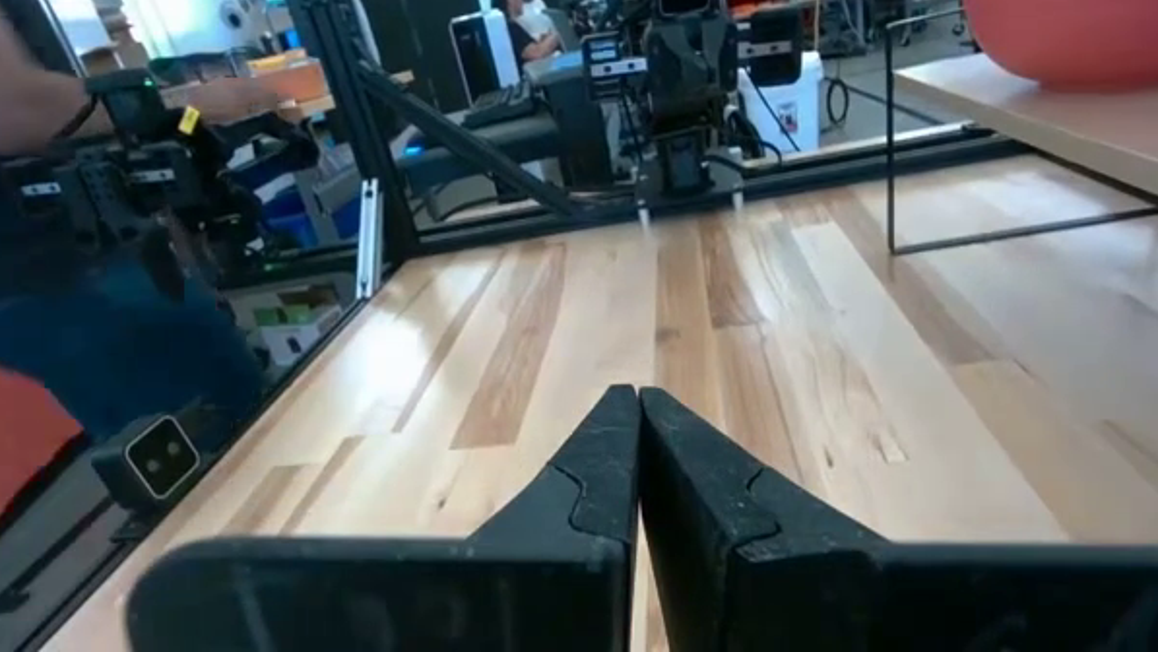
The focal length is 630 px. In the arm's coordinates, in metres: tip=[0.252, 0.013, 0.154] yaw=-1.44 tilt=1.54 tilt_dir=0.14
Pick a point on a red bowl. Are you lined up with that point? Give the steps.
Red bowl: at (1079, 14)
Where the gripper would land, going straight down: below the picture
Offset right in the picture ≈ 0.241 m
Offset up in the picture ≈ 0.240 m
Picture right, in the arm's axes = (cos(yaw), sin(yaw)) = (cos(-1.44), sin(-1.44)) = (0.130, -0.991)
Picture up, in the arm's axes = (-sin(yaw), cos(yaw)) = (0.991, 0.130)
Move = offset right × picture right + offset up × picture up = 0.241 × (0.130, -0.991) + 0.240 × (0.991, 0.130) = (0.269, -0.208) m
Target = tip + move = (0.252, 0.013) + (0.269, -0.208) = (0.521, -0.195) m
Length of the move = √(0.269² + (-0.208)²) = 0.340 m
Lined up (within 0.02 m)? 0.340 ≥ 0.02, so no
